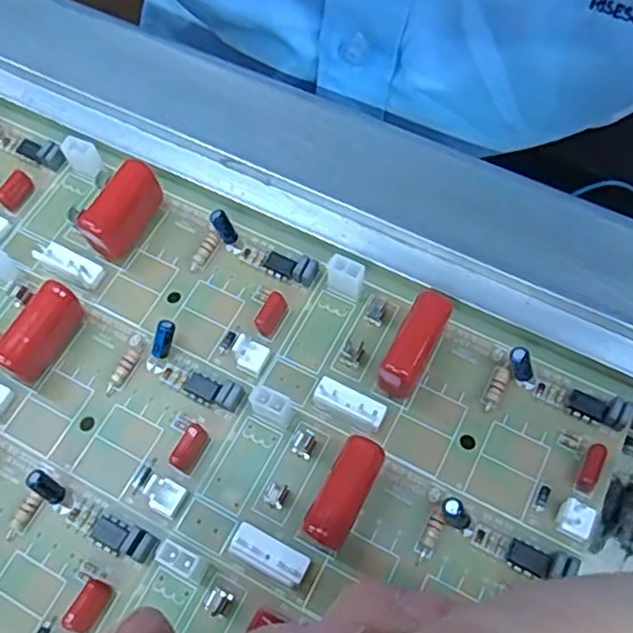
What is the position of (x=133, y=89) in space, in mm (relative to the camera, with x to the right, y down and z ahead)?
(-61, -76, 221)

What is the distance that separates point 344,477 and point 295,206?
87 mm

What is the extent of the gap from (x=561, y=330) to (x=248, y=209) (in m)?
0.10

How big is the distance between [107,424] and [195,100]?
10.8cm

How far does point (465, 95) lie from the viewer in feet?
0.75

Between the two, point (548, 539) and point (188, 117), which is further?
point (188, 117)

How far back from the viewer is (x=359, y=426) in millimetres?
180

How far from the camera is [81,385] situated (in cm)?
18.9

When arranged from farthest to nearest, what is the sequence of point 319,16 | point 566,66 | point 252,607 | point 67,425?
point 319,16, point 566,66, point 67,425, point 252,607

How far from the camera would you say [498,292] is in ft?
0.62

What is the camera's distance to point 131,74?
0.22 meters

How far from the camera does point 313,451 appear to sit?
0.18m

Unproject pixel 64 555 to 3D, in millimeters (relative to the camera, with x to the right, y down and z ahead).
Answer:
(-65, 61, 169)

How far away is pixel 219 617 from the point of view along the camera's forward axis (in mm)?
162

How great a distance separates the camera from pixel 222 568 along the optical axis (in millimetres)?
167

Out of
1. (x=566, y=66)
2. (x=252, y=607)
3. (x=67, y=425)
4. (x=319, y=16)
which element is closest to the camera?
(x=252, y=607)

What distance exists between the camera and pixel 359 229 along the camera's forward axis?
0.653ft

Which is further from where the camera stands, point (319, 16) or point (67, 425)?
point (319, 16)

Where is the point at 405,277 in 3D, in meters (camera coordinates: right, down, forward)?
(0.026, -0.012, 0.196)

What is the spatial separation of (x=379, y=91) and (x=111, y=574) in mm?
186

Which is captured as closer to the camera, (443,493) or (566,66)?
(443,493)

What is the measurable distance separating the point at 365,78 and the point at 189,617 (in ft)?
0.62
